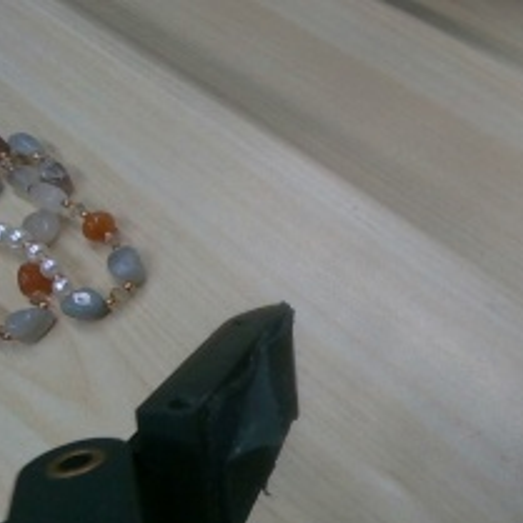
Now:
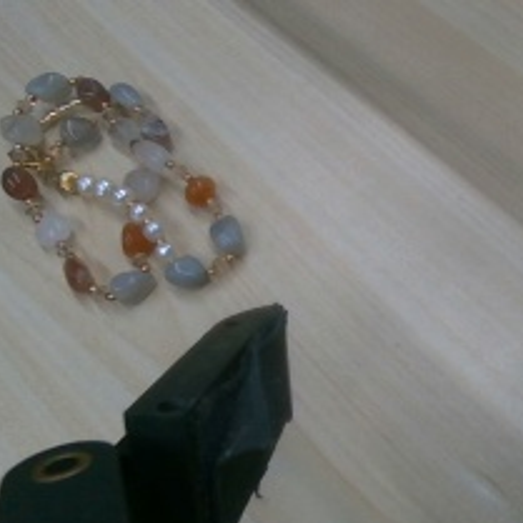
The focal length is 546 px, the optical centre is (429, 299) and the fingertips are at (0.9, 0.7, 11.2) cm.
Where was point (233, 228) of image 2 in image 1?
[131, 258]
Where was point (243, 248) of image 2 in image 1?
[143, 276]
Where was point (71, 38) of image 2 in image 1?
out of view
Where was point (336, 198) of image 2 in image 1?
[235, 221]
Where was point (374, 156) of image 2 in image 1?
[271, 177]
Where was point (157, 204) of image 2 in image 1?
[58, 243]
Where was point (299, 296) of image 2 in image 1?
[200, 316]
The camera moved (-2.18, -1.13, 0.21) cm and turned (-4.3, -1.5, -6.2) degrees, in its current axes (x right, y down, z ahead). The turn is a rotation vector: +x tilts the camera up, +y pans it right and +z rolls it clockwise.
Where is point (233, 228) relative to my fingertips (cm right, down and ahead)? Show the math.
Same point in image 1: (131, 258)
Lens distortion: small
With the camera's turn undone = (131, 258) rotated by (4.3, 1.5, 6.2) degrees = (155, 186)
Disparity in x = 155 - 233 = -78 px
Pixels from centre = 155 - 429 = -274 px
Depth = (focal length * move right - pixels from centre * move ahead) / disparity = (546 * (-2.18) - (-274) * 0.21) / (-78) = (-1190.28 - (-57.54)) / (-78) = -1132.74 / (-78) = 14.5 cm
Right of the camera = (x - centre x) * depth / focal length = (233 - 429) * 14.5 / 546 = -5.2 cm
Down from the camera = (y - centre y) * depth / focal length = (228 - 299) * 14.5 / 546 = -1.9 cm
Offset = (right, down, depth) - fingertips = (-5.2, -1.9, 14.5) - (0.9, 0.7, 11.2) = (-6.1, -2.6, 3.3) cm
Between the fingers? no
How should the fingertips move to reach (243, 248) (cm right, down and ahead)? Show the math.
Same point in image 1: (143, 276)
Lens distortion: small
With the camera's turn undone = (143, 276) rotated by (4.3, 1.5, 6.2) degrees = (165, 205)
Disparity in x = 165 - 243 = -78 px
Pixels from centre = 165 - 429 = -264 px
Depth = (focal length * move right - pixels from centre * move ahead) / disparity = (546 * (-2.18) - (-264) * 0.21) / (-78) = (-1190.28 - (-55.44)) / (-78) = -1134.84 / (-78) = 14.5 cm
Right of the camera = (x - centre x) * depth / focal length = (243 - 429) * 14.5 / 546 = -4.9 cm
Down from the camera = (y - centre y) * depth / focal length = (248 - 299) * 14.5 / 546 = -1.4 cm
Offset = (right, down, depth) - fingertips = (-4.9, -1.4, 14.5) - (0.9, 0.7, 11.2) = (-5.8, -2.1, 3.3) cm
Between the fingers? no
